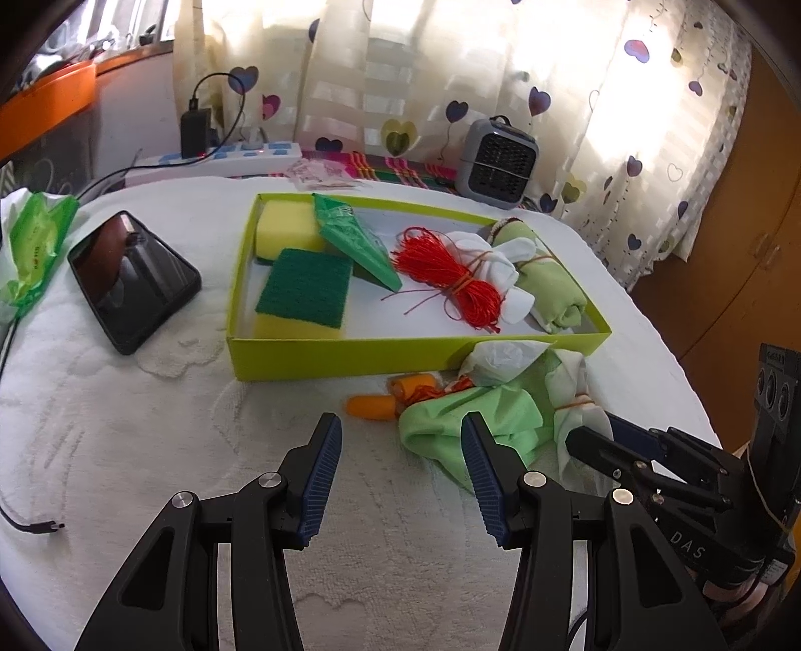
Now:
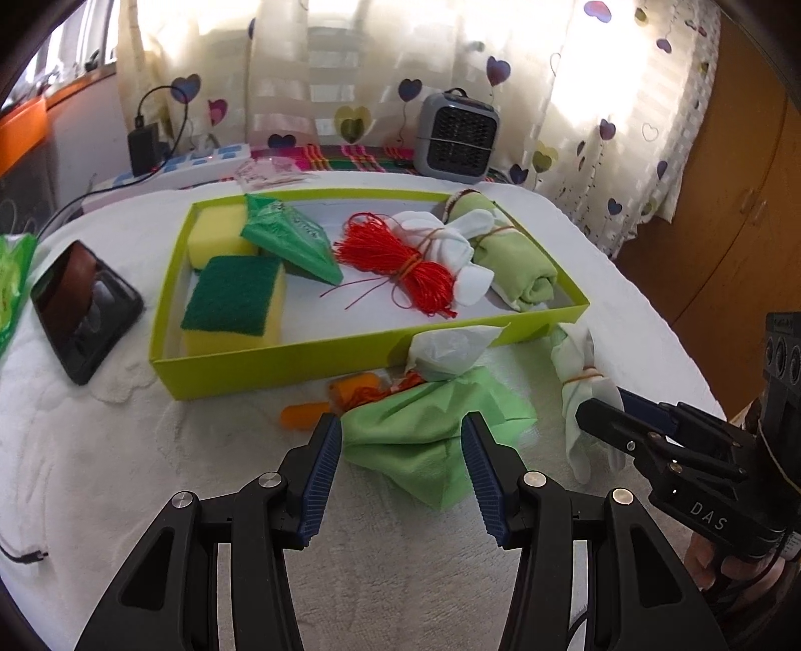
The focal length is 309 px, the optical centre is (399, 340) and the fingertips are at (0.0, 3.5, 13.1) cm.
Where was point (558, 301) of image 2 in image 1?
[584, 328]
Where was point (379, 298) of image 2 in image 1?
[432, 308]
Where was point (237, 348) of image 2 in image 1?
[313, 338]
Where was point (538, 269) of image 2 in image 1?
[572, 297]
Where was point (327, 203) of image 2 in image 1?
[386, 214]
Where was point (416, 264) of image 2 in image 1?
[469, 281]
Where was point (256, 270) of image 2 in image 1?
[330, 267]
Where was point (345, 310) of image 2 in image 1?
[404, 315]
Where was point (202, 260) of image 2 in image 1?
[271, 250]
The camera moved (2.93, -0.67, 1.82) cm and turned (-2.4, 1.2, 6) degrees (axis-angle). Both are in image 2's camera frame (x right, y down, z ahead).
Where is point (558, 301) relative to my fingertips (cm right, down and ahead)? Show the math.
Match in image 1: (584, 328)
Lens distortion: too large to triangulate
Depth ~ 22.6 cm
Right of the camera ~ 12.9 cm
Down from the camera ~ -3.1 cm
From the fingertips = (right, down, depth) - fingertips = (12.9, -3.1, 22.6) - (0.0, 3.5, 13.1) = (12.9, -6.6, 9.5) cm
If I closed now, would that point be between the fingertips? no
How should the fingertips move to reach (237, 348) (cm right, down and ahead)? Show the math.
Match in image 1: (313, 338)
Lens distortion: too large to triangulate
Depth ~ 12.9 cm
Right of the camera ~ -7.5 cm
Down from the camera ~ 0.4 cm
From the fingertips = (right, down, depth) - fingertips = (-7.5, 0.4, 12.9) - (0.0, 3.5, 13.1) = (-7.5, -3.1, -0.2) cm
If I closed now, would that point be between the fingertips? no
